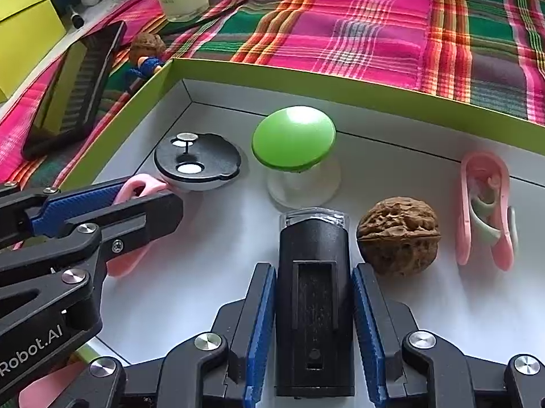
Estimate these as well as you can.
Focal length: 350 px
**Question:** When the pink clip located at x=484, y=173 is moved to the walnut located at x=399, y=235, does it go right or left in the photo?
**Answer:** Left.

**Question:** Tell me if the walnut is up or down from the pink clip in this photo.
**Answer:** Down.

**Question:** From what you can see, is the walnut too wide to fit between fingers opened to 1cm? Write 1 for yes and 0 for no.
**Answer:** 1

